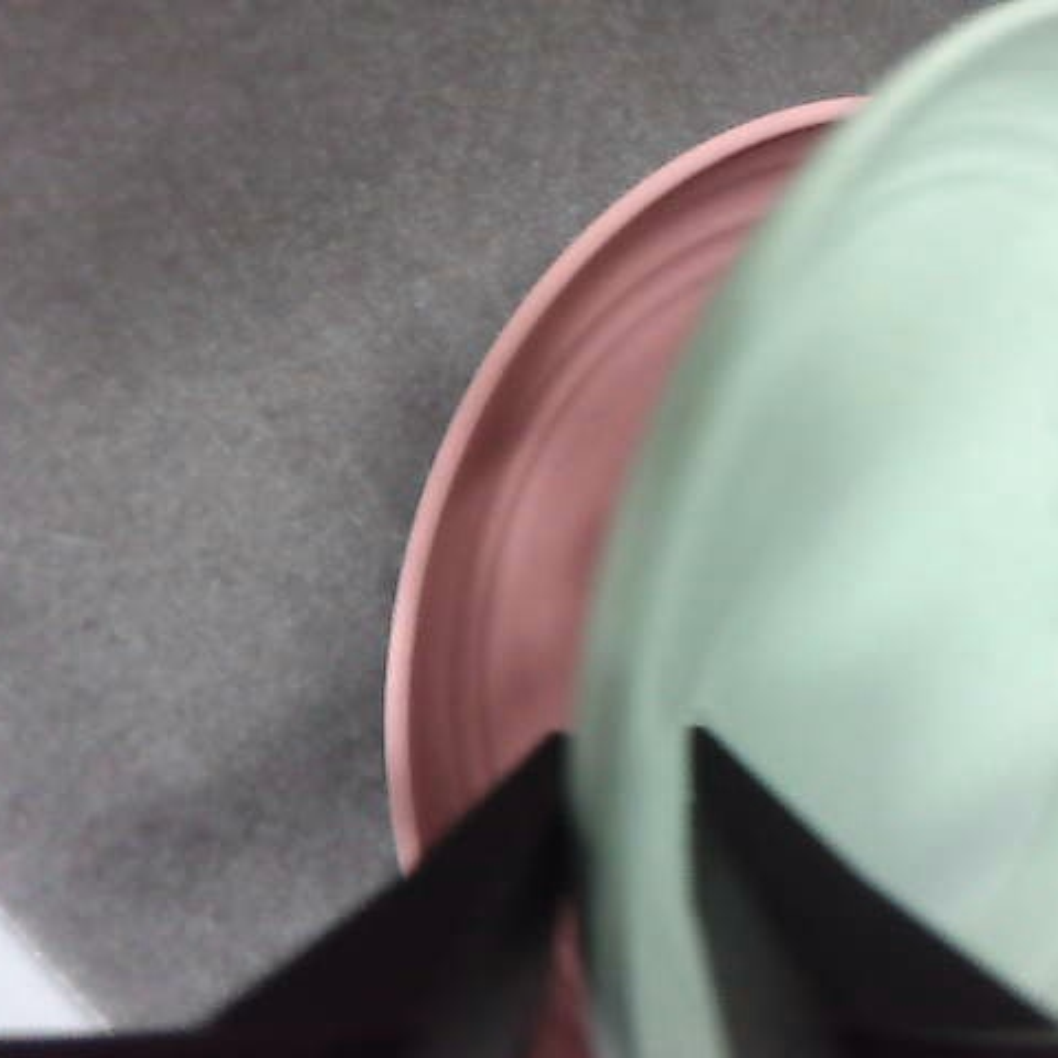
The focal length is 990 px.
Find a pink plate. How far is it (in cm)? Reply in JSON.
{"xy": [523, 488], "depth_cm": 15.6}
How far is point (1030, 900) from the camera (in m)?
0.170
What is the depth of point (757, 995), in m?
0.087
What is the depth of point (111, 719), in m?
0.161
